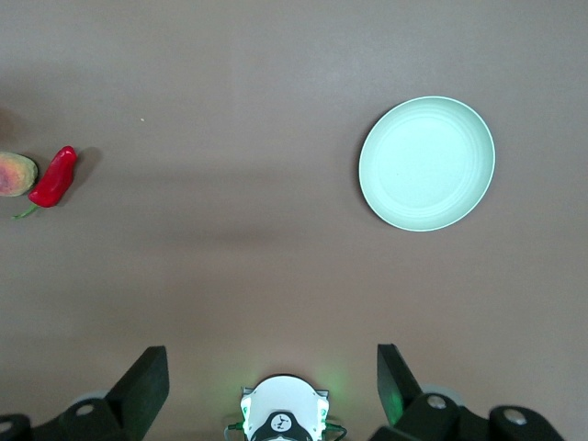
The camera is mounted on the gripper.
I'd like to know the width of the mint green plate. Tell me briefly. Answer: Around 22.2 centimeters, I'd say.
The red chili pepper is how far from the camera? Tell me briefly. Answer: Approximately 60.3 centimeters.
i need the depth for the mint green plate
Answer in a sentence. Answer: The mint green plate sits about 59.9 centimeters away.
